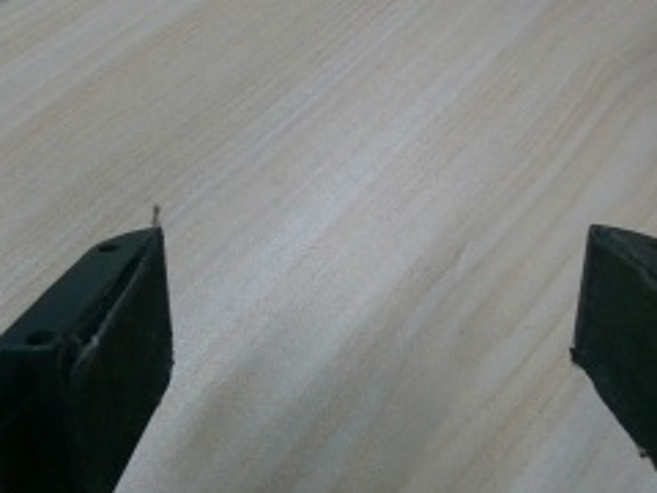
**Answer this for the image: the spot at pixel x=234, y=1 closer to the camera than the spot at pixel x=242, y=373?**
no

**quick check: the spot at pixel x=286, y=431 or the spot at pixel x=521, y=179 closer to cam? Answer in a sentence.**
For the spot at pixel x=286, y=431 versus the spot at pixel x=521, y=179, closer to the camera is the spot at pixel x=286, y=431.

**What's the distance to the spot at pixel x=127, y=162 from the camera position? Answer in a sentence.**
The range from the camera to the spot at pixel x=127, y=162 is 6.0 inches.

